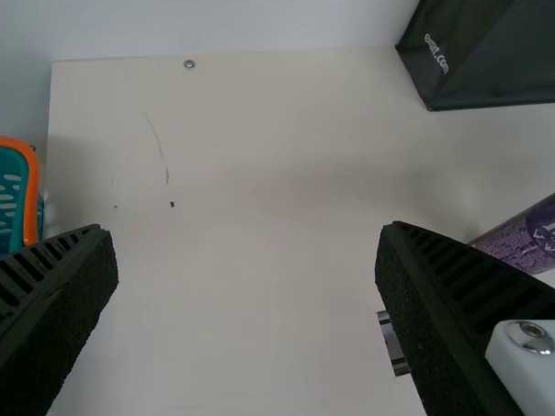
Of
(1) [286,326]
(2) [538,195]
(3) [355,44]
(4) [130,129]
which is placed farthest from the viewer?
(3) [355,44]

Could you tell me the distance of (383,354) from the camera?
1.138 feet

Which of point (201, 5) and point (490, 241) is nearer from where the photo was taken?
point (490, 241)

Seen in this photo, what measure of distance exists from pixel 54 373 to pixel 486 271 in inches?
4.09

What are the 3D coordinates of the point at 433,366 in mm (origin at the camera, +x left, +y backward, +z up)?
(-33, -78, -34)

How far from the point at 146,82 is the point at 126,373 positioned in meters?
0.335

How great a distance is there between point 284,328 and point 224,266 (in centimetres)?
8.3

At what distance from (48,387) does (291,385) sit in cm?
28.0

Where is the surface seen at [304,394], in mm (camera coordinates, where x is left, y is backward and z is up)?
(-24, -322, -167)

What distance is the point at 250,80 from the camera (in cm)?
47.3

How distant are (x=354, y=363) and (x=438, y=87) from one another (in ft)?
1.170

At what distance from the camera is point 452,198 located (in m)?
0.437

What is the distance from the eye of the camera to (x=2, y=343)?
0.068 meters

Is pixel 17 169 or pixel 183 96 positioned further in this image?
pixel 183 96

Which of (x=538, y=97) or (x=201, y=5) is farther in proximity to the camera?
(x=538, y=97)

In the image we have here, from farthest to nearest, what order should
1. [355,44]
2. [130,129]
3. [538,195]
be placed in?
[355,44]
[538,195]
[130,129]

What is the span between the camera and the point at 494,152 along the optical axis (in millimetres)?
481

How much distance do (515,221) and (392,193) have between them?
0.130 m

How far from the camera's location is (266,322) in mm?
343

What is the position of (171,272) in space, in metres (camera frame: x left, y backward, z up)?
(0.104, -0.351, -0.063)

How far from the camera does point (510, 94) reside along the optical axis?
50.3 centimetres

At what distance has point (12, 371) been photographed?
0.067m

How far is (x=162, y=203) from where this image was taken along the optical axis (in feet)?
1.248
